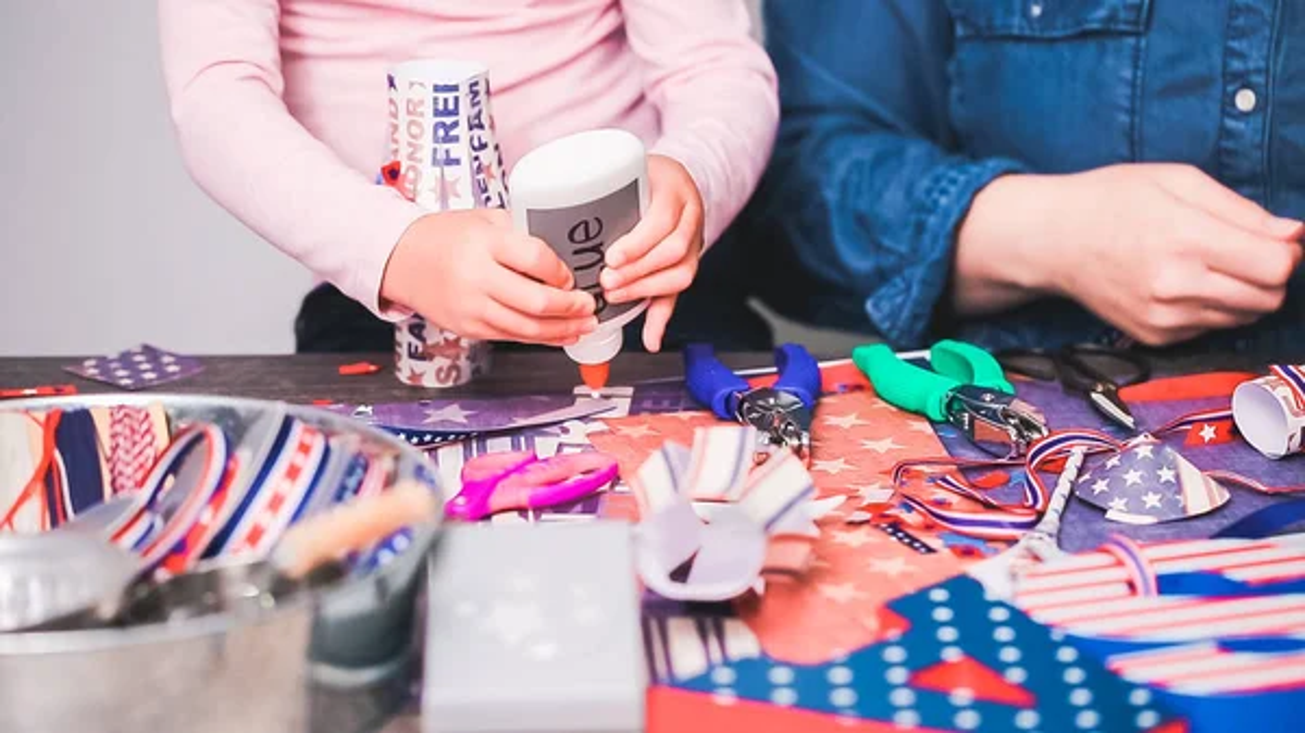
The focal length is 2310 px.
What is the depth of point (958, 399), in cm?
106.6
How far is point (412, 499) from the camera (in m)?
0.822
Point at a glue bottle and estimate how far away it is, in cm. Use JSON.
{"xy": [586, 222], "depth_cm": 101.6}
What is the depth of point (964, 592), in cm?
88.7
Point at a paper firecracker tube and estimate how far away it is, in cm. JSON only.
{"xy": [442, 183], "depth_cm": 108.5}
